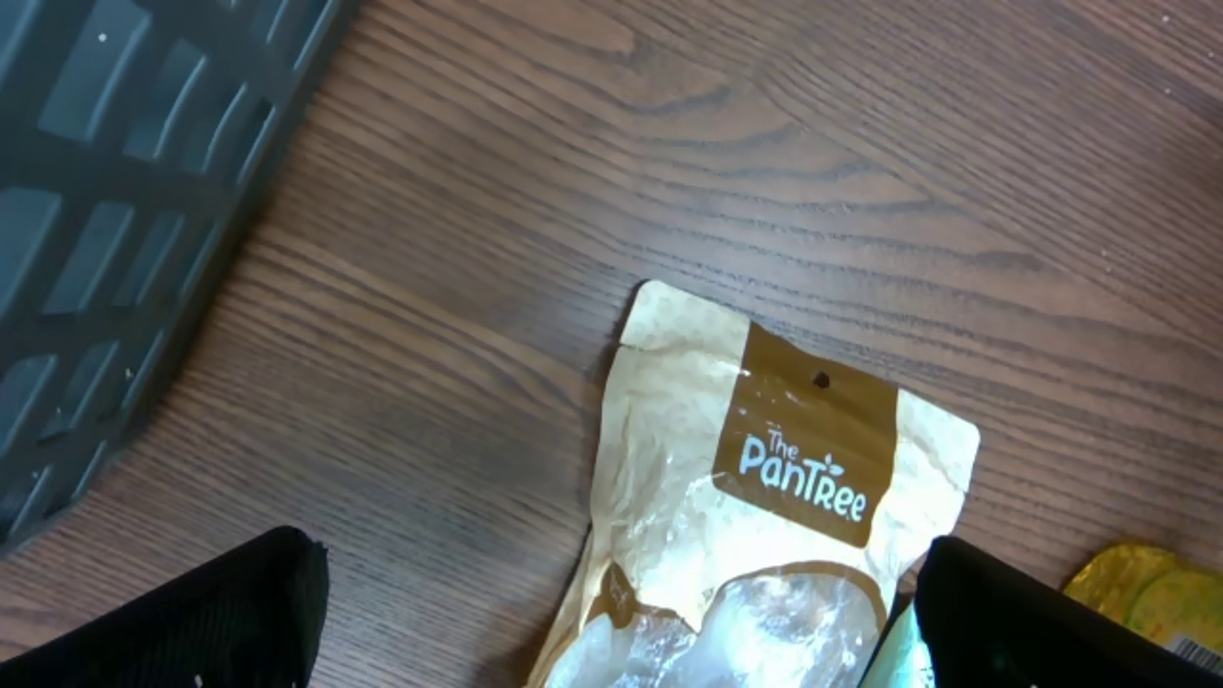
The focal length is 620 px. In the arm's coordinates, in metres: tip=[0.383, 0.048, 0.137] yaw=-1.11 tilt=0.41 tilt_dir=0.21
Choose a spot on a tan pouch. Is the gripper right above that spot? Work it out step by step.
Tan pouch: pixel (784, 471)
Spot straight below the gripper: (570, 412)
Gap right in the picture ≈ 0.073 m
Gap up in the picture ≈ -0.016 m
Picture right, in the arm's axes = (cos(yaw), sin(yaw)) = (cos(-1.11), sin(-1.11)) = (0.445, -0.896)
Picture up, in the arm's axes = (-sin(yaw), cos(yaw)) = (0.896, 0.445)
Move = gap right × picture right + gap up × picture up = 0.073 × (0.445, -0.896) + (-0.016) × (0.896, 0.445) = (0.018, -0.073) m
New position = tip + move = (0.383, 0.048) + (0.018, -0.073) = (0.401, -0.025) m
Length of the move = √(0.018² + (-0.073)²) = 0.075 m
Lined up (within 0.02 m)? 0.075 ≥ 0.02, so no
